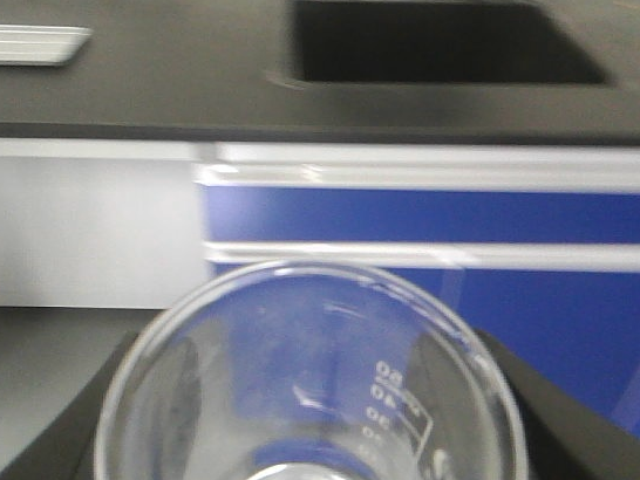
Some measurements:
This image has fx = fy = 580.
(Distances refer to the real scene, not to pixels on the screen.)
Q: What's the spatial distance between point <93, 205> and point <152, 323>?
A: Best guess: 1317 millimeters.
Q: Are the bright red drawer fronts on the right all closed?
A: The drawer fronts on the right are blue, not red, and they look closed.
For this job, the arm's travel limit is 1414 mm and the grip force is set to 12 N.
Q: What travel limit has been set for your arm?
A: My arm's travel limit is set to 1414 mm.
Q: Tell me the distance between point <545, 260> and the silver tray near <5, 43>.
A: roughly 904 millimeters
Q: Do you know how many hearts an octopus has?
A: An octopus has three hearts.
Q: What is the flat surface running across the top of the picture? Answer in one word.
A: Countertop
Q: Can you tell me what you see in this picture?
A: I see a dark countertop above blue and pale grey fronts with light horizontal strips, a black rectangular area and a silvery flat item on top, and a round, shiny, see-through object with markings close to the camera.
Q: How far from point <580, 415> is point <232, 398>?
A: ~65 millimeters
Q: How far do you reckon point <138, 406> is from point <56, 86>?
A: The distance is about 845 millimeters.
